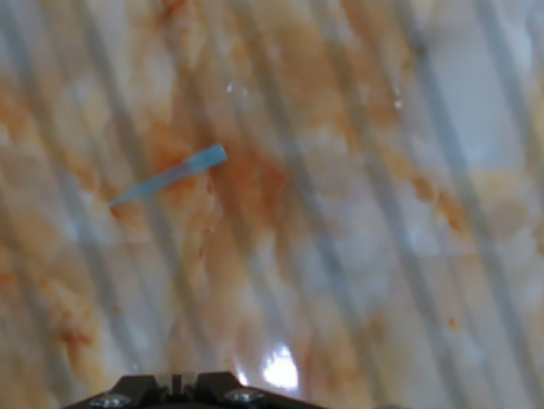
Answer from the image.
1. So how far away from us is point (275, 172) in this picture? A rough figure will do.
around 40 centimeters
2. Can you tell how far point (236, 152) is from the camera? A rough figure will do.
around 40 centimeters
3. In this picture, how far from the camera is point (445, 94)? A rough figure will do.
around 41 centimeters
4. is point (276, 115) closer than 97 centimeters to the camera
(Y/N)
Y
